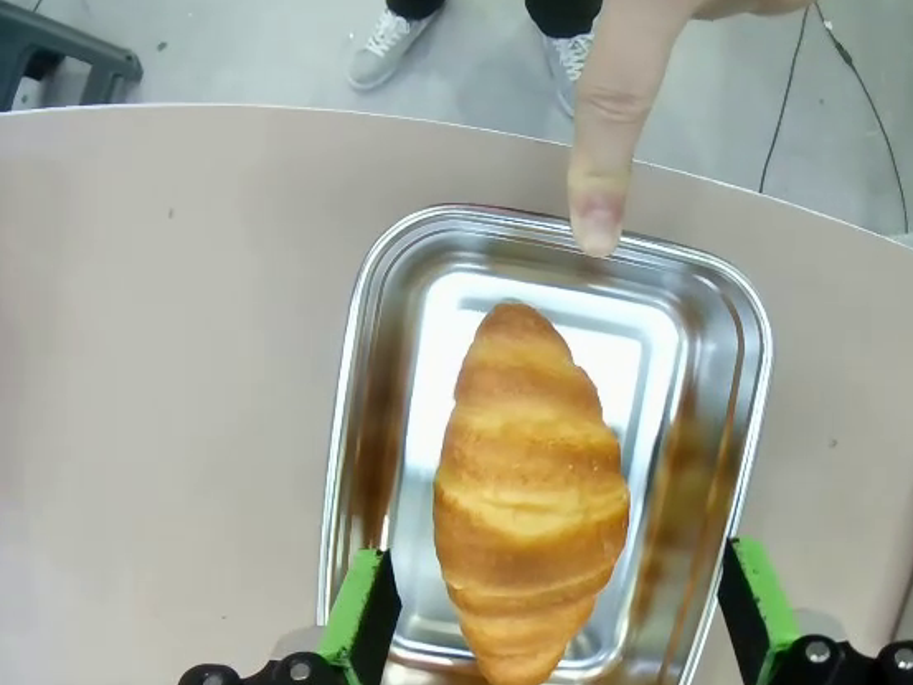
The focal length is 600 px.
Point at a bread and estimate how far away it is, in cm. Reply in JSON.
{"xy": [530, 489], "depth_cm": 18.3}
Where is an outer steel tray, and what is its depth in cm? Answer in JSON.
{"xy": [666, 325], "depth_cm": 22.0}
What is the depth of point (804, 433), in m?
0.238
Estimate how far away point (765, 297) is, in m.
0.229
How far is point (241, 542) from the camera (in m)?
0.225
